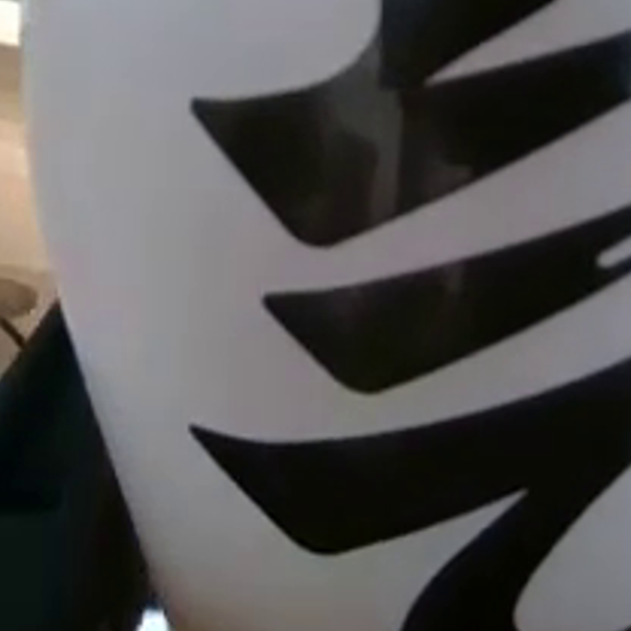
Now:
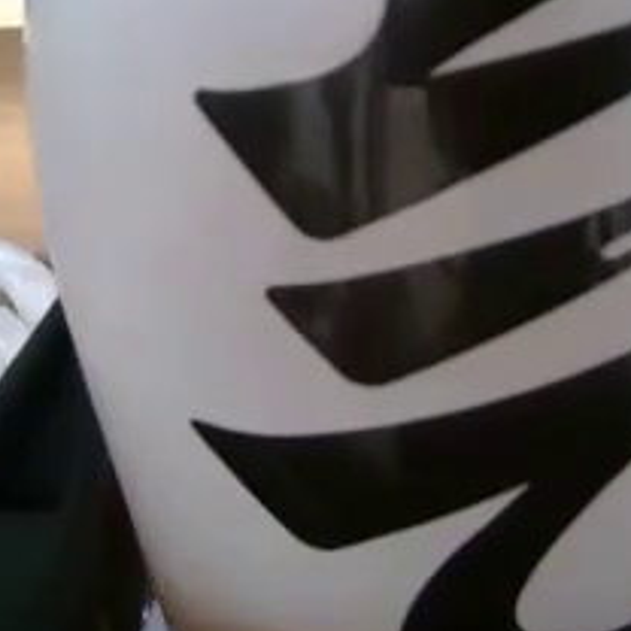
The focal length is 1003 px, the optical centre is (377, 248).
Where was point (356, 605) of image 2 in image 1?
moved
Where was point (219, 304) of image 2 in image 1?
moved
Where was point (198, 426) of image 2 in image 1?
on the gripper
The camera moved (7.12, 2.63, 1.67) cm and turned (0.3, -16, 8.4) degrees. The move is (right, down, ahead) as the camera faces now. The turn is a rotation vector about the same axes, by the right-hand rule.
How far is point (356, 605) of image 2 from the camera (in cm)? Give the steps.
Match in image 1: it moved, so can't triangulate
Depth ≈ 7.3 cm
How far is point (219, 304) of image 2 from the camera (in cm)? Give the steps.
Match in image 1: it moved, so can't triangulate
Depth ≈ 6.3 cm
